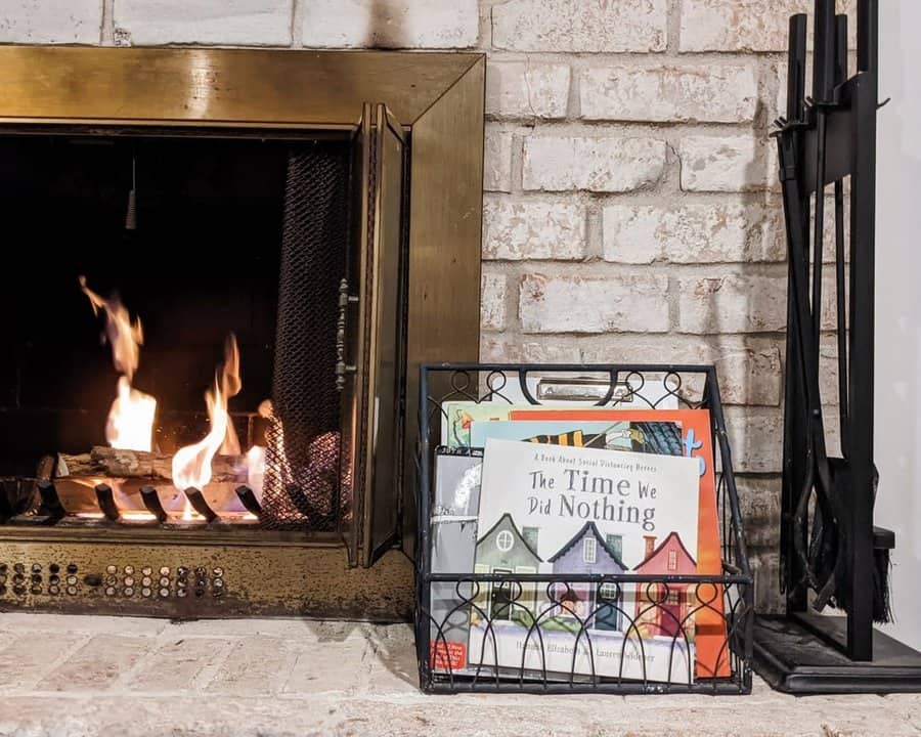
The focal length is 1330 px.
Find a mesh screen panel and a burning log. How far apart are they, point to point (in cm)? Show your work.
Mesh screen panel: at (308, 346), depth ≈ 159.8 cm
Burning log: at (141, 466), depth ≈ 162.1 cm
Gap in the image plane ≈ 25.2 cm
Depth gap = 162.1 − 159.8 = 2.3 cm
Total distance = √(gap in the image plane² + depth gap²) = √(25.2² + 2.3²) = 25.3 cm
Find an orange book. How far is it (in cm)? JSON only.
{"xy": [705, 524], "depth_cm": 133.4}
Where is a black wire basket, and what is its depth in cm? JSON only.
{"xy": [557, 588], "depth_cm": 131.2}
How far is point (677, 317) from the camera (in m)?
1.527
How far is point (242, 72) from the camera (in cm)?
151.6
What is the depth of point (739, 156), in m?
1.525
